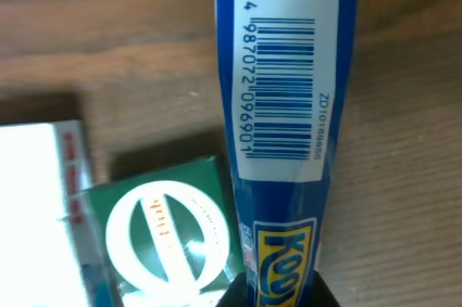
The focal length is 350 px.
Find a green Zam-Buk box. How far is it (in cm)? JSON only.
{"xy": [161, 216], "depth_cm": 16.0}
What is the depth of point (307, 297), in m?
0.077
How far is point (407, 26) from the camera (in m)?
0.171
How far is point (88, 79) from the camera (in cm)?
17.4
